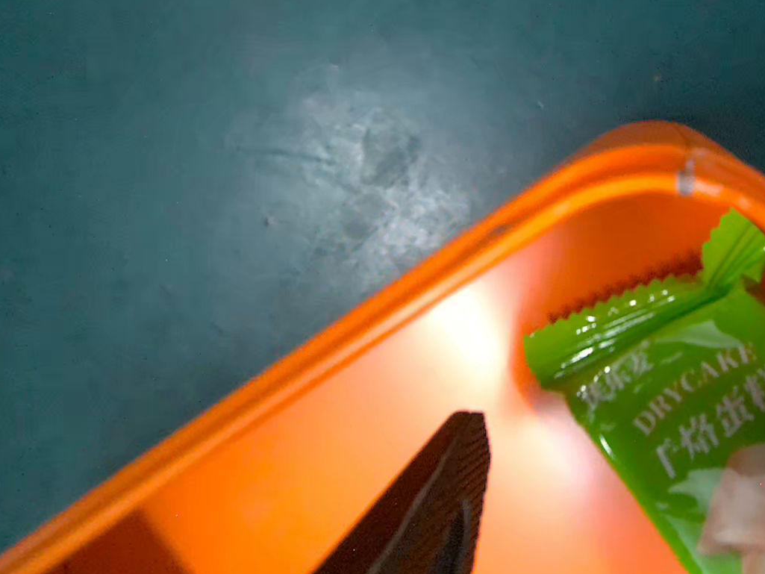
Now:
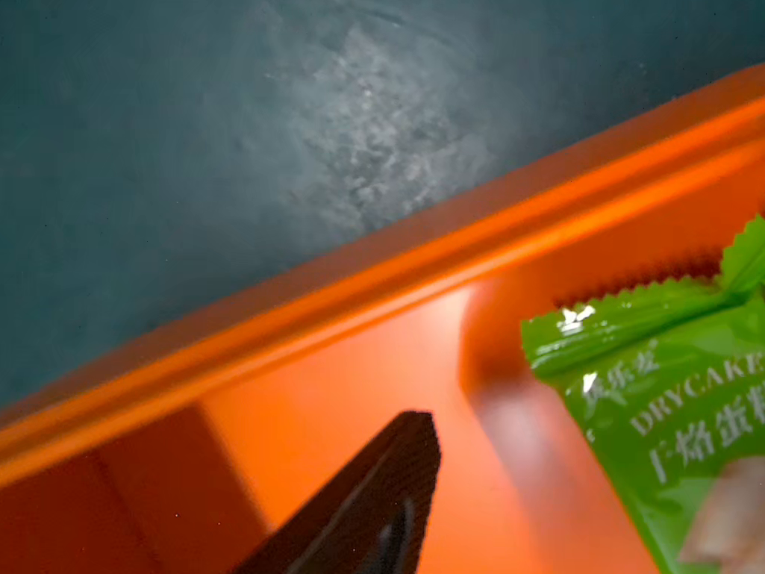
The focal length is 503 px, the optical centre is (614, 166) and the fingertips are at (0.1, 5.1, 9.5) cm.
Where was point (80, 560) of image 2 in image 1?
out of view
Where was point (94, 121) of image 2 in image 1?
[36, 294]
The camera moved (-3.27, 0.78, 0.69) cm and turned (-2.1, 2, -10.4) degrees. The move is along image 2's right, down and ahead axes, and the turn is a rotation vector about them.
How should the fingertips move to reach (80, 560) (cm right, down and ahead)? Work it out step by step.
In image 1: out of view, so can't triangulate
Depth: about 10.0 cm
Right of the camera: about -10.7 cm
Down from the camera: about 7.3 cm
From the fingertips = (right, down, depth) - fingertips = (-10.7, 7.3, 10.0) - (0.1, 5.1, 9.5) = (-10.8, 2.2, 0.5) cm
Between the fingers? no
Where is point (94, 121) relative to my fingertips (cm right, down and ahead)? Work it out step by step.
In image 1: (36, 294)
Lens distortion: small
Without the rotation = (36, 294) rotated by (2.1, -2, 10.4) degrees = (-16, 168)
Parallax in x = -16 - 94 = -110 px
Pixels from centre = -16 - 614 = -630 px
Depth = (focal length * move right - pixels from centre * move ahead) / parallax = (503 * (-3.27) - (-630) * 0.69) / (-110) = (-1644.81 - (-434.7)) / (-110) = -1210.11 / (-110) = 11.0 cm
Right of the camera: about -11.5 cm
Down from the camera: about -0.9 cm
From the fingertips = (right, down, depth) - fingertips = (-11.5, -0.9, 11.0) - (0.1, 5.1, 9.5) = (-11.6, -6.0, 1.5) cm
Between the fingers? no
